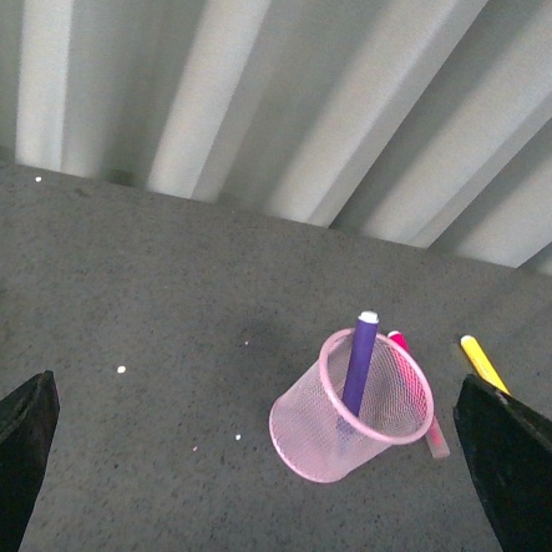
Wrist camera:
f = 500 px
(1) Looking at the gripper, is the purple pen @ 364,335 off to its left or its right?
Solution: Right
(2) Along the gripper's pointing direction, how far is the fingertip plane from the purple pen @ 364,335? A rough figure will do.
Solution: About 22 centimetres
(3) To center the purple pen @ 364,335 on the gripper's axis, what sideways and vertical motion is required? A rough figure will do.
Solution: 11 centimetres to the right, 14 centimetres down
